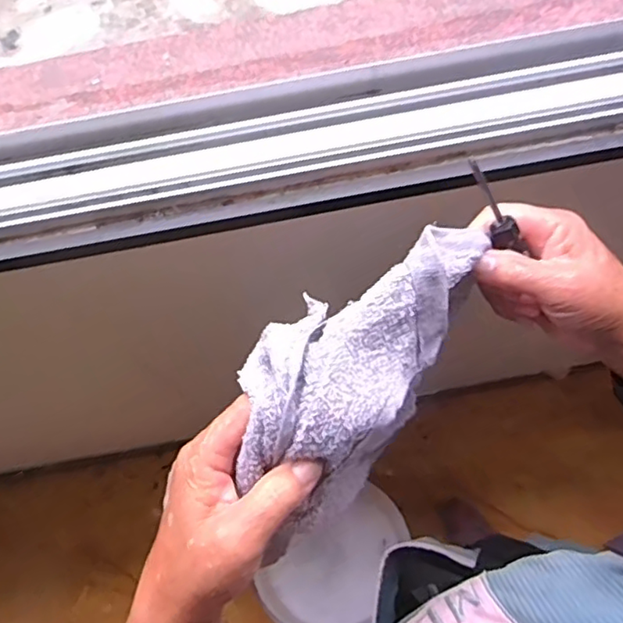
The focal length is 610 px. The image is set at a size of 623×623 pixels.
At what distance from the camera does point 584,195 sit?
2216 mm

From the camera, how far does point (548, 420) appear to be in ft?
4.28

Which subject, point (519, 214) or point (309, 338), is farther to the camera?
point (519, 214)

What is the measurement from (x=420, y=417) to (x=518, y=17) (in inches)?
36.17

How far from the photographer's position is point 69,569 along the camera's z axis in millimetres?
1405

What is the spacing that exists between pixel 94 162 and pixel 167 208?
6.9cm

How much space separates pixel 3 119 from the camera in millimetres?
480

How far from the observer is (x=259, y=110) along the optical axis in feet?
1.52

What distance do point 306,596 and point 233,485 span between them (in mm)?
928

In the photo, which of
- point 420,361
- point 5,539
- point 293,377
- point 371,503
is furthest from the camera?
point 5,539

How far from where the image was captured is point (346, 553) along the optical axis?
114.8 centimetres

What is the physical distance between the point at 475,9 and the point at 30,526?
4.677 ft

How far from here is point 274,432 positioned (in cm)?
30.4

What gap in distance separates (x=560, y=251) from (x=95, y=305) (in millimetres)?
1342

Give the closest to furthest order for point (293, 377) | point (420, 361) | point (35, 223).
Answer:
point (293, 377) → point (420, 361) → point (35, 223)

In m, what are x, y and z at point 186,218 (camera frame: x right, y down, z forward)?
(-0.091, -0.067, 0.444)

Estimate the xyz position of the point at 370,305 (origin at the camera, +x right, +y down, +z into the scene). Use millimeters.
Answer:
(32, -3, 331)

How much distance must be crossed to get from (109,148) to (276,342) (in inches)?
9.18

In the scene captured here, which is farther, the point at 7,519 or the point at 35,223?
the point at 7,519

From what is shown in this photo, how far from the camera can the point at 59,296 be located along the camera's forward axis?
4.913ft

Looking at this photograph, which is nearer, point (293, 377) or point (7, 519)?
point (293, 377)

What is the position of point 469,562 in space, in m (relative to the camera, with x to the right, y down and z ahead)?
(0.130, 0.207, 0.505)

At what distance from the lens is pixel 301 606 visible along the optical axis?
1134 mm
